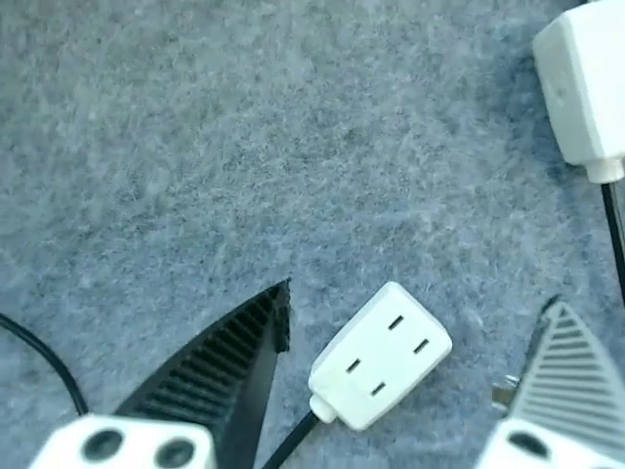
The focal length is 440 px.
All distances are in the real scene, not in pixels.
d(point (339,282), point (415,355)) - 4 cm
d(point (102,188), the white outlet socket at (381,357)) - 13 cm
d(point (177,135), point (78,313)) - 9 cm
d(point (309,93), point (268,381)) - 11 cm
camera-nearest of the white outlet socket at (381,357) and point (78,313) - the white outlet socket at (381,357)
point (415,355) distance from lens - 16 cm
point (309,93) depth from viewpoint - 17 cm
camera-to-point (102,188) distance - 18 cm
